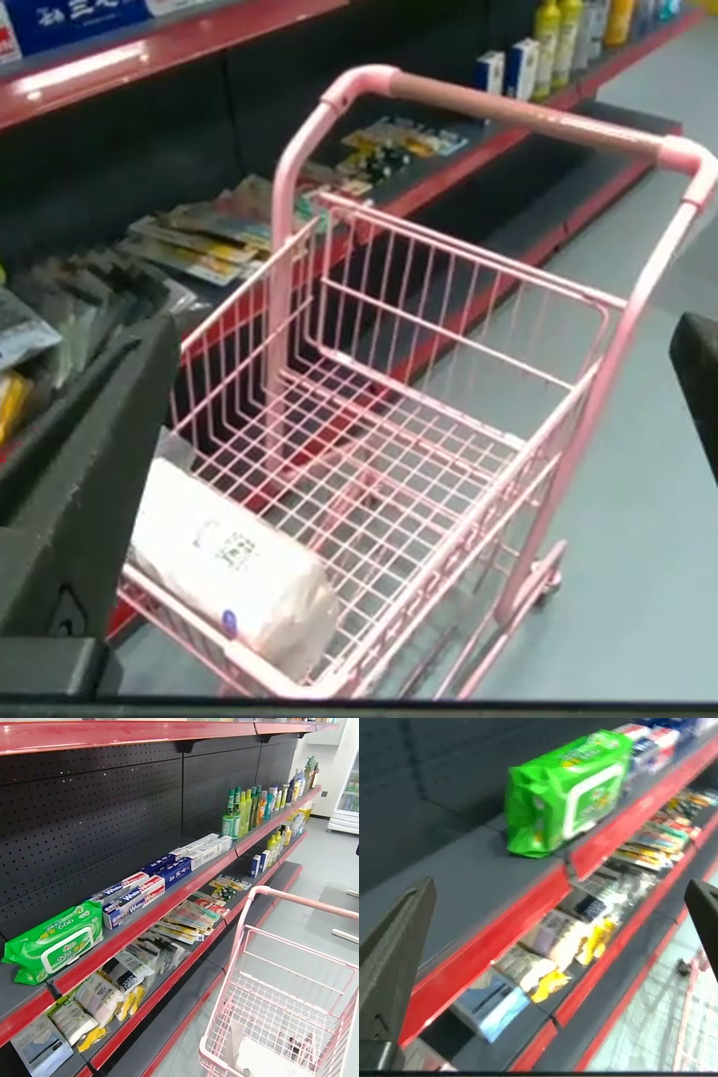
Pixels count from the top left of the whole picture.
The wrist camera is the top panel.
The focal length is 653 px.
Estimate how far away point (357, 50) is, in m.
1.381
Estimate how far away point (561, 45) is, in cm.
152.3
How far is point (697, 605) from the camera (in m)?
1.219
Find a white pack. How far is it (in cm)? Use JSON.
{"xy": [224, 569], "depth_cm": 44.9}
